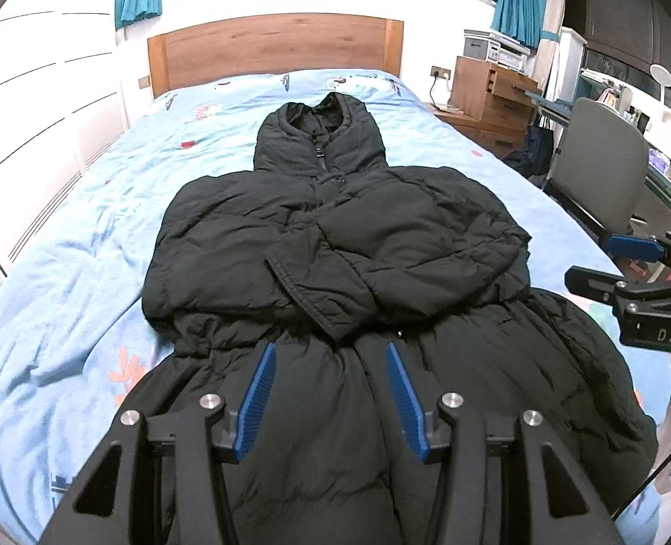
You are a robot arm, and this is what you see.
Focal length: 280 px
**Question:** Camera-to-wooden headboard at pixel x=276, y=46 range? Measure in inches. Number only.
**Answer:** 48.1

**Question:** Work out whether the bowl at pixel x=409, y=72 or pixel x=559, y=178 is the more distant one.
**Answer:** can't see any bowl

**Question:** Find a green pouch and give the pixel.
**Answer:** no green pouch visible

